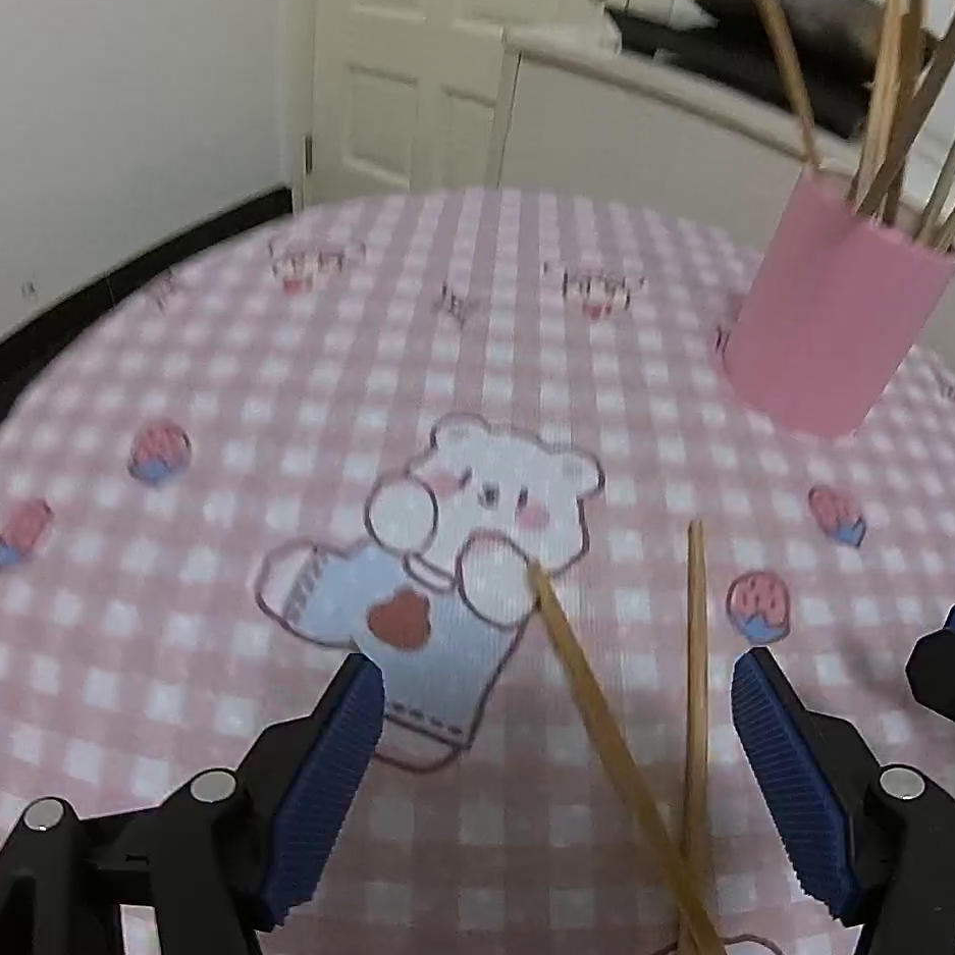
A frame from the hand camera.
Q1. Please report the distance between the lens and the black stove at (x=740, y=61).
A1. I'd estimate 0.451 meters.

